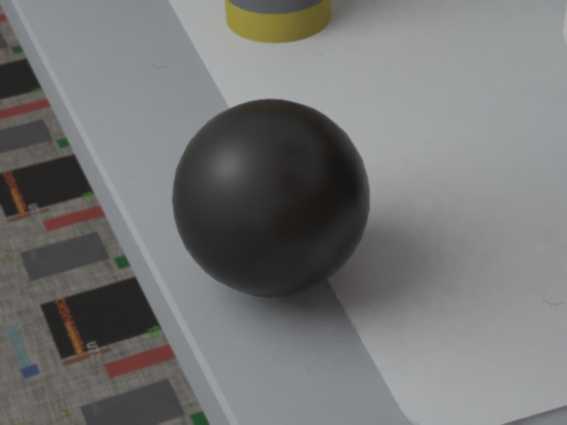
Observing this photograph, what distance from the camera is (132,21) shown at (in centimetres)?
58.7

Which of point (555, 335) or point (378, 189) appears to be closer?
point (555, 335)

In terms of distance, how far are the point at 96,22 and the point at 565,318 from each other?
28.4cm

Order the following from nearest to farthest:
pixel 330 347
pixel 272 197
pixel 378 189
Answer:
pixel 272 197, pixel 330 347, pixel 378 189

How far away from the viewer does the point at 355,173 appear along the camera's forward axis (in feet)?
1.308

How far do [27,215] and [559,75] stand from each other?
104.4 cm

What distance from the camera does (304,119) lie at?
39.6 centimetres

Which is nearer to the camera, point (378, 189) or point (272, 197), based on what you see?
point (272, 197)

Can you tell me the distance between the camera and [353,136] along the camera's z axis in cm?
50.1

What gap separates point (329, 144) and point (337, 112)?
0.405 ft

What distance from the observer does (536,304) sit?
0.418 meters

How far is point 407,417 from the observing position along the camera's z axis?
0.382m

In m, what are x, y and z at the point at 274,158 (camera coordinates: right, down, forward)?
(-0.003, -0.017, 0.384)

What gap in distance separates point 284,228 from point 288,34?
7.73 inches

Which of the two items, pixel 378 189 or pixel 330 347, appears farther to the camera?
pixel 378 189

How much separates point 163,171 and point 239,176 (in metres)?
0.112

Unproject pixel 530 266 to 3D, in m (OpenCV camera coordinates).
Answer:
(0.087, 0.019, 0.434)

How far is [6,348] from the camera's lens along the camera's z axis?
130.1 centimetres

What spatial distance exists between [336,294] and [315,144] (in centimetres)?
6.3

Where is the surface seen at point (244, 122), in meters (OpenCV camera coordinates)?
(-0.012, -0.029, 0.394)

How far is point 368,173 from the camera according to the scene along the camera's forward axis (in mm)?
481

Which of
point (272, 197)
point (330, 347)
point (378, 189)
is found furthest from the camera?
point (378, 189)

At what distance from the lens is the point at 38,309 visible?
1.348 metres
